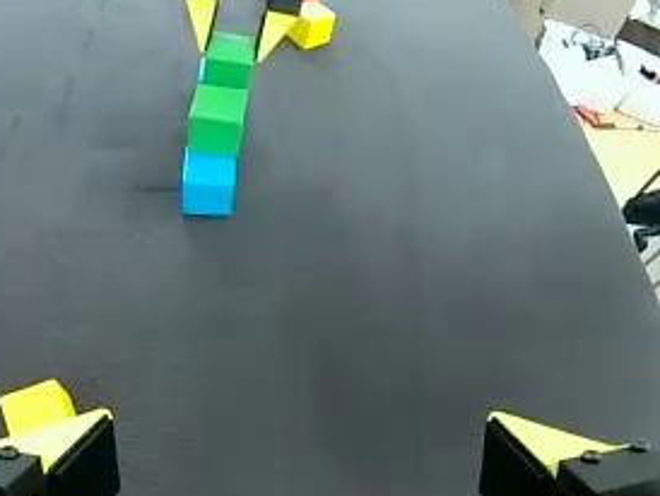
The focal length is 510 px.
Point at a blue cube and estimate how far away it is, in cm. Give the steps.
Location: (208, 174)
Edges: (208, 155), (208, 215)
Apparent size = 215 - 155 = 60 px
True size ≈ 3.6 cm
Distance = focal length · true size / apparent size = 510 · 3.6 / 60 = 30.6 cm
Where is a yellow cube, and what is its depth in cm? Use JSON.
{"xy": [37, 405], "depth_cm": 20.0}
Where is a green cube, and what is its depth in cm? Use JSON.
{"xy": [217, 109], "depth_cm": 28.1}
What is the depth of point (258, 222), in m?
0.31
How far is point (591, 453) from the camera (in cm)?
7.0
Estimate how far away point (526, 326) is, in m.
0.30
